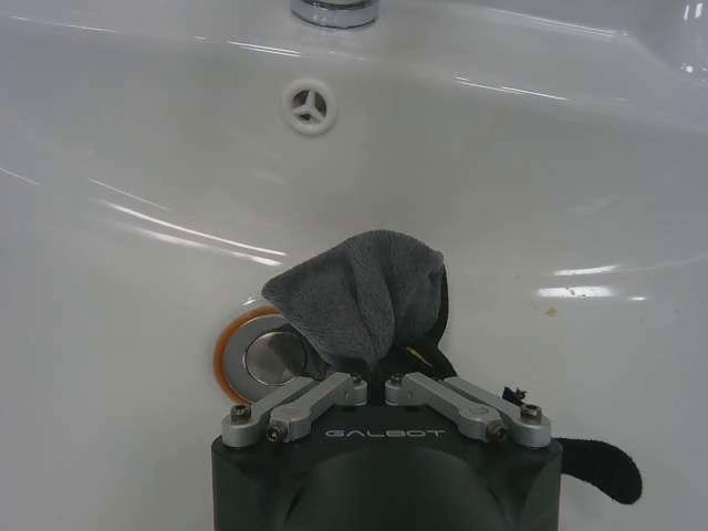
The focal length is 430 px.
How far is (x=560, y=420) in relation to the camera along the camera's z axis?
0.672ft

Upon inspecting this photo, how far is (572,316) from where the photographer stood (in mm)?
227

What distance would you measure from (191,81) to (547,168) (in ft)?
0.586

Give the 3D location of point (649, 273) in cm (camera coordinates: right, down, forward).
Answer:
(16.7, 0.3, 23.4)

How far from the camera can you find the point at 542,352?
22.1 centimetres

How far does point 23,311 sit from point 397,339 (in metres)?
0.204

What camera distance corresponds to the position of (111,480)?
0.203 metres

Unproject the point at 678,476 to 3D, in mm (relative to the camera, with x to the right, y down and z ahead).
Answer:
(150, 94, 192)

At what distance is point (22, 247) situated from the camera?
24.1 centimetres

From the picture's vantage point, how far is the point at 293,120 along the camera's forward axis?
21.2 cm

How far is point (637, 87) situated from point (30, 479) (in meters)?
0.351

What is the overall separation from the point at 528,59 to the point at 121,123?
0.211 meters

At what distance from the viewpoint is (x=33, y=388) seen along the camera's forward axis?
0.219 meters

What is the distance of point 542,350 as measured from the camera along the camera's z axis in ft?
0.727

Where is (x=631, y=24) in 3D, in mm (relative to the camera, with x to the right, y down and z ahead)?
(159, -136, 238)

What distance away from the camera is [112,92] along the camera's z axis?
0.695ft

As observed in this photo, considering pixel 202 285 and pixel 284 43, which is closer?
pixel 284 43

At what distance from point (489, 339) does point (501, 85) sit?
126mm

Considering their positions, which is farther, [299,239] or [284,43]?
[299,239]

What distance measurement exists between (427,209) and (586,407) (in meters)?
0.126
